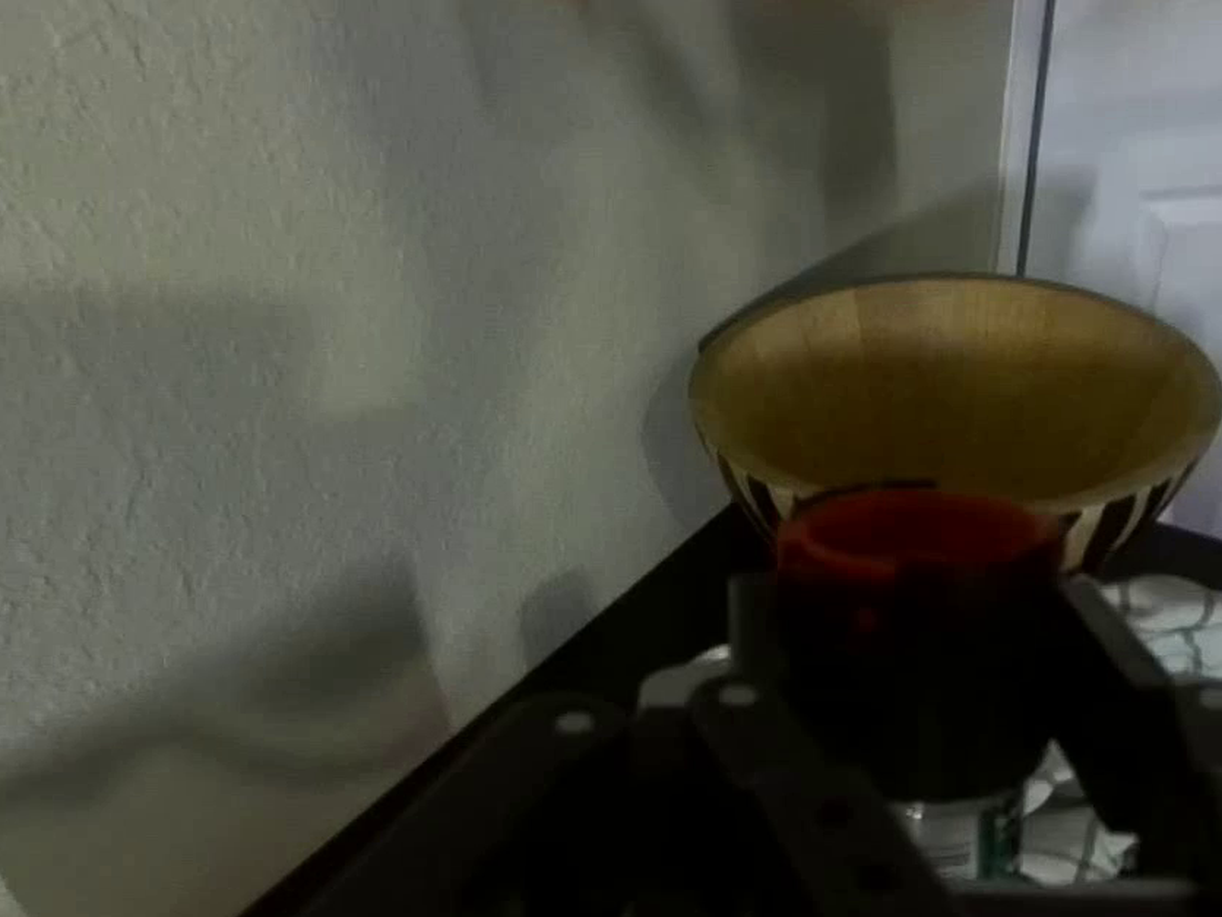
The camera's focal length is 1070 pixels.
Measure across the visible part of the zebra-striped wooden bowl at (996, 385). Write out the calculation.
Real size ≈ 30.0 cm
Edges: (690, 383), (1209, 442)
Size in the image = √((1209 − 690)² + (442 − 383)²) = 522 px
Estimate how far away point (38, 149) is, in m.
0.37
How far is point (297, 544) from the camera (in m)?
0.52
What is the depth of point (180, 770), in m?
0.50
